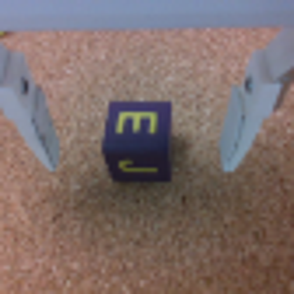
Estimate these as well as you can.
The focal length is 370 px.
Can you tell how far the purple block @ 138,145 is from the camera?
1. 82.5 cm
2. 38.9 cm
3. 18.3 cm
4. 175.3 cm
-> 3.
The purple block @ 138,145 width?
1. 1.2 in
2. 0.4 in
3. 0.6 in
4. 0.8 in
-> 1.
